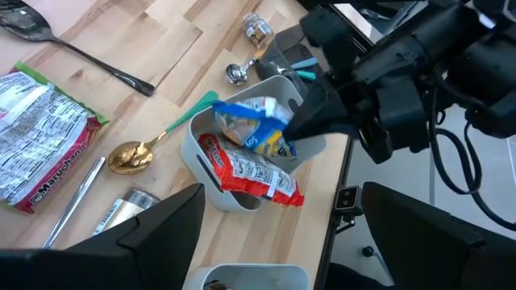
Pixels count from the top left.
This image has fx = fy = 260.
[request] In a 1x2 grid whose cells are indexed by decreasing x, which cell contains the gold spoon near (x=131, y=156), column 1 or column 0?
[reply] column 1
[request] Seen from the wrist camera, if the arm fetches the gold spoon near (x=131, y=156) and brings it back to the gripper's starting point, is the trip back a move to the left?
[reply] no
